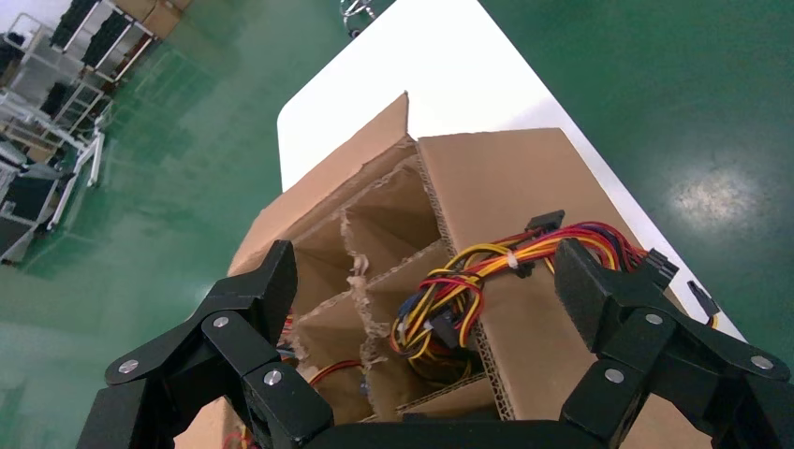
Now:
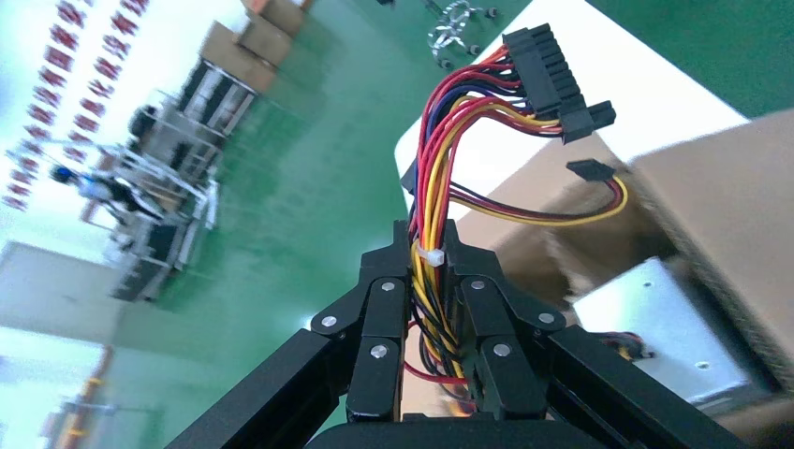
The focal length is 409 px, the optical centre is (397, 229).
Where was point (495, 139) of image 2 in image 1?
[371, 113]
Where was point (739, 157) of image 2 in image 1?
[513, 147]
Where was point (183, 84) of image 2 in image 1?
[64, 14]
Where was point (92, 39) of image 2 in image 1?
out of view
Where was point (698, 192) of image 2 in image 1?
[466, 177]
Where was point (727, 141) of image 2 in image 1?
[510, 130]
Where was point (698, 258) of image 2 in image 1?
[451, 243]
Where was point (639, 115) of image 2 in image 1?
[494, 102]
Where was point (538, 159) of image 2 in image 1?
[361, 133]
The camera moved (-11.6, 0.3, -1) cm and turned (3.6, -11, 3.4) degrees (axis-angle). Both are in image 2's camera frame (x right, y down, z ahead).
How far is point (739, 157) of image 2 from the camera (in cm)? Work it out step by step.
Same point in image 1: (513, 147)
Lens distortion: small
Without the rotation = (513, 147) rotated by (-3.6, 11, -3.4) degrees = (597, 159)
Parallax in x = 597 - 739 = -142 px
Pixels from centre = 597 - 397 = 200 px
Depth = (focal length · move right - pixels from centre · move ahead) / parallax = (409 · (-11.6) - 200 · (-1)) / (-142) = (-4744.4 - (-200)) / (-142) = -4544.4 / (-142) = 32.0 cm
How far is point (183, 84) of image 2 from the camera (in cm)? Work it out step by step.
Same point in image 1: (64, 14)
Lens distortion: small
Without the rotation = (64, 14) rotated by (-3.6, 11, -3.4) degrees = (175, 84)
Parallax in x = 175 - 183 = -8 px, too small to triangulate
Depth ≈ 554.1 cm
